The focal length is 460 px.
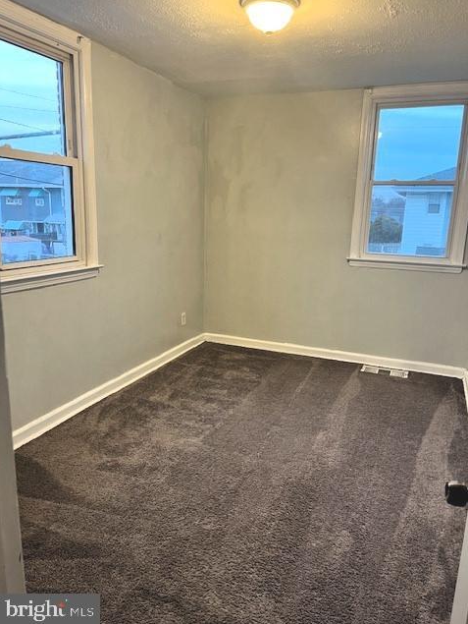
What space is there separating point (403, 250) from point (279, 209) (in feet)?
3.70

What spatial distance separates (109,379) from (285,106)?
269 cm

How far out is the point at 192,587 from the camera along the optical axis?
1.65 meters

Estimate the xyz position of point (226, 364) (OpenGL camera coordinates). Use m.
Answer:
(-0.07, -0.45, -3.97)

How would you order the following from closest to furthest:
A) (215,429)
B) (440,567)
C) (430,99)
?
(440,567)
(215,429)
(430,99)

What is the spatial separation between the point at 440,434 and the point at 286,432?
961 millimetres

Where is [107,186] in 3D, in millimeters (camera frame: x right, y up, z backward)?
(-843, 836, -3037)

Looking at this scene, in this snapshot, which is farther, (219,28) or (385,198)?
(385,198)

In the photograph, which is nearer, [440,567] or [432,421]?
[440,567]

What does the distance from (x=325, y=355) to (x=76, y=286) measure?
2.33 metres

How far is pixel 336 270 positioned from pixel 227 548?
272 cm

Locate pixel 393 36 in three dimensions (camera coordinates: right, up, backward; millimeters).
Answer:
(884, 1517, -2522)

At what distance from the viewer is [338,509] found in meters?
2.10

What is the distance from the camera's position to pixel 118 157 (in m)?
3.10

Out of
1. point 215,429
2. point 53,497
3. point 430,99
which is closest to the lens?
point 53,497

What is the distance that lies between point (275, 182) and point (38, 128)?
6.87 ft

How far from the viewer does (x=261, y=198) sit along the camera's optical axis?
414 centimetres

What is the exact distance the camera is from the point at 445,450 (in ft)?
8.70

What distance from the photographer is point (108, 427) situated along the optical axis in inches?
110

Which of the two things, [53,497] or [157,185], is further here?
[157,185]

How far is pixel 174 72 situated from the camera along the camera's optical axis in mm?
3318

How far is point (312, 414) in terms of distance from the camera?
307 cm

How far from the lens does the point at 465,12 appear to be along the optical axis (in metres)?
2.19
